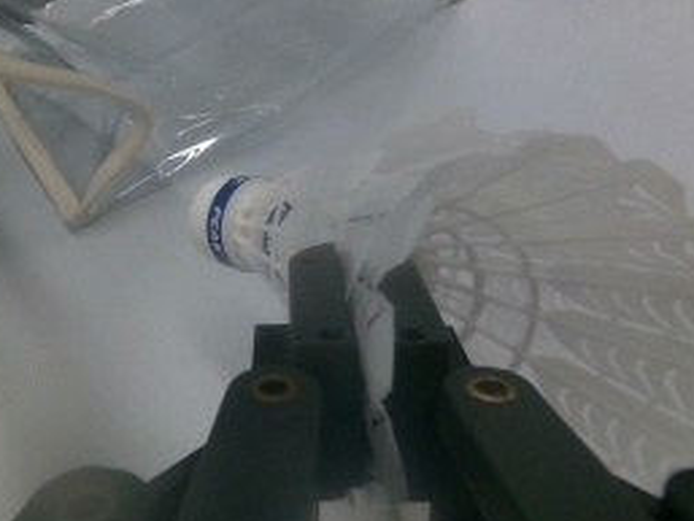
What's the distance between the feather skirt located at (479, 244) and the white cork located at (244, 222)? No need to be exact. 0.06 meters.
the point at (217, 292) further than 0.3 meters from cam No.
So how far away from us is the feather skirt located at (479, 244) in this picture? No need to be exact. 0.16 meters.
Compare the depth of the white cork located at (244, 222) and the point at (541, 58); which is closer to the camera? The white cork located at (244, 222).
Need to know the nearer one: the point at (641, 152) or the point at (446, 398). The point at (446, 398).
